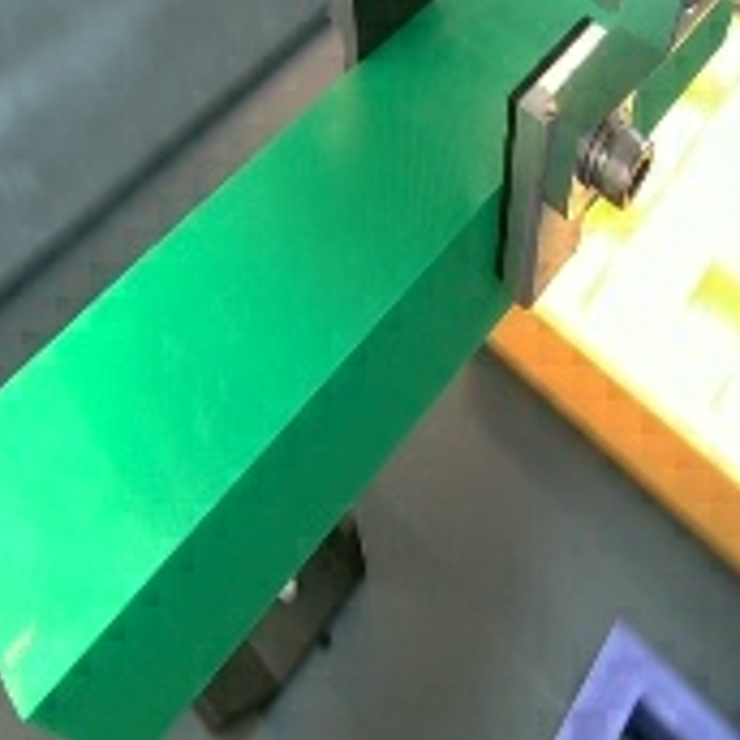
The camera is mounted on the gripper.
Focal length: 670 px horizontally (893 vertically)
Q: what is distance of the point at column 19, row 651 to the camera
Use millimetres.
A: 96 millimetres
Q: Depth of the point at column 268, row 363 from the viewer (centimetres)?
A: 11.3 centimetres
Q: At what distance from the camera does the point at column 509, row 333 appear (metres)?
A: 0.363 metres
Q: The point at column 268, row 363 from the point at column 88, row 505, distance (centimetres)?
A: 3.1 centimetres
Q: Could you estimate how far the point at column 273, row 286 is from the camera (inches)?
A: 4.7 inches
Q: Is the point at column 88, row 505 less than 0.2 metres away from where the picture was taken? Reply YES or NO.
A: YES
